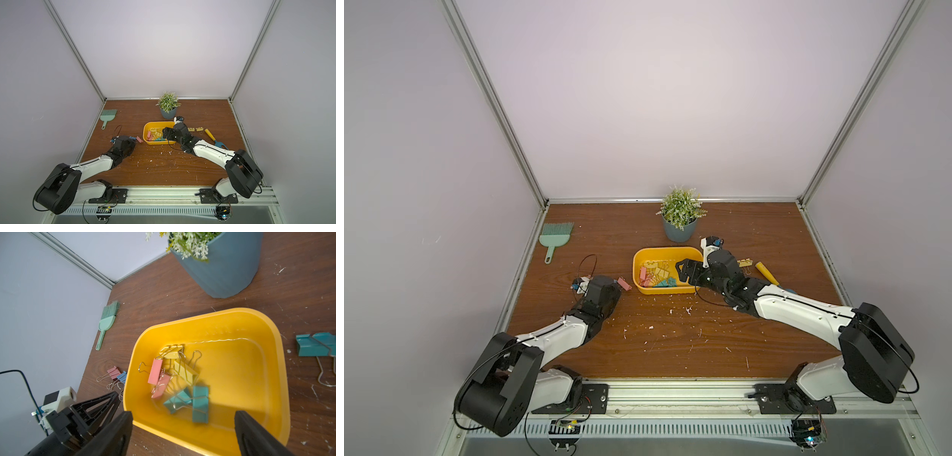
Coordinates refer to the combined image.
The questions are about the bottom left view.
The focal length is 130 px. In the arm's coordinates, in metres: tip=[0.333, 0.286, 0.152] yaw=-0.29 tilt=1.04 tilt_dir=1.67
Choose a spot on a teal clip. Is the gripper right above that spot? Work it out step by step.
Teal clip: pixel (324, 346)
Going straight down, the gripper lands at: (225, 417)
Gap right in the picture ≈ 0.130 m
Gap up in the picture ≈ 0.071 m
Picture right, in the arm's axes = (cos(yaw), sin(yaw)) = (cos(-0.29), sin(-0.29)) = (0.958, -0.286)
Picture up, in the arm's axes = (-sin(yaw), cos(yaw)) = (0.286, 0.958)
Move = gap right * picture right + gap up * picture up = 0.130 * (0.958, -0.286) + 0.071 * (0.286, 0.958) = (0.145, 0.031) m
Goal = tip + move = (0.333, 0.286) + (0.145, 0.031) = (0.478, 0.317) m
Length of the move = sqrt(0.145^2 + 0.031^2) = 0.148 m
Lined up (within 0.02 m)? 0.148 >= 0.02, so no
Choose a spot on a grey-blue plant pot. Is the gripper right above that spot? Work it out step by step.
Grey-blue plant pot: pixel (222, 271)
Going straight down, the gripper lands at: (225, 417)
Gap right in the picture ≈ 0.046 m (measured in the arm's xy plane; from this camera angle, the point appears left of the landing spot)
Gap up in the picture ≈ 0.179 m
Picture right, in the arm's axes = (cos(yaw), sin(yaw)) = (cos(-0.29), sin(-0.29)) = (0.958, -0.286)
Picture up, in the arm's axes = (-sin(yaw), cos(yaw)) = (0.286, 0.958)
Move = gap right * picture right + gap up * picture up = 0.046 * (0.958, -0.286) + 0.179 * (0.286, 0.958) = (0.095, 0.158) m
Goal = tip + move = (0.333, 0.286) + (0.095, 0.158) = (0.428, 0.444) m
Length of the move = sqrt(0.095^2 + 0.158^2) = 0.184 m
Lined up (within 0.02 m)? 0.184 >= 0.02, so no
